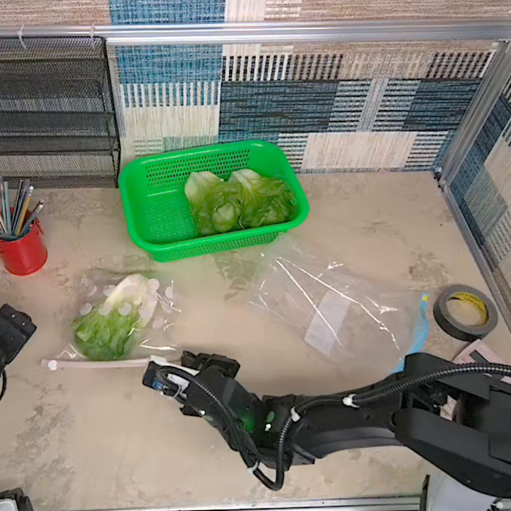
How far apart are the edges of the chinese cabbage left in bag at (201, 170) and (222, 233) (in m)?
0.14
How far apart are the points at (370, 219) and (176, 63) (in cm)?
54.9
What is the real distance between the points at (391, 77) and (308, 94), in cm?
17.1
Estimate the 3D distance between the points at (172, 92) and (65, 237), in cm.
39.8
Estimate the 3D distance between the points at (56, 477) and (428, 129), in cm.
105.4
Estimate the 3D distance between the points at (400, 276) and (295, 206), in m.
0.26
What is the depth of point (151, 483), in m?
0.80
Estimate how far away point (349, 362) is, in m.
0.92
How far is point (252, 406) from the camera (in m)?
0.67
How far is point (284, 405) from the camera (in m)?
0.69
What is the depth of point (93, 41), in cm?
94.5
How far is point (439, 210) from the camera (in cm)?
116.7
